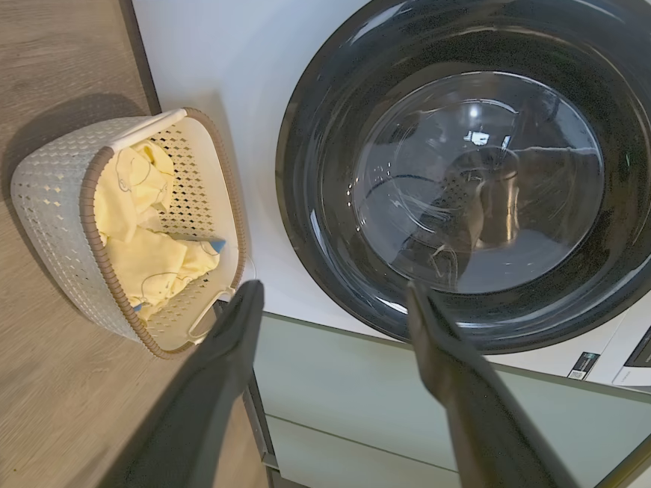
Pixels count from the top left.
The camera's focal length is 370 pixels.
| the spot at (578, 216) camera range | 43.9cm |
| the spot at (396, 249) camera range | 54.8cm |
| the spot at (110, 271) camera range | 37.3cm |
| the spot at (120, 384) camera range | 60.2cm |
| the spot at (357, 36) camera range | 37.9cm |
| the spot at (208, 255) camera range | 59.9cm |
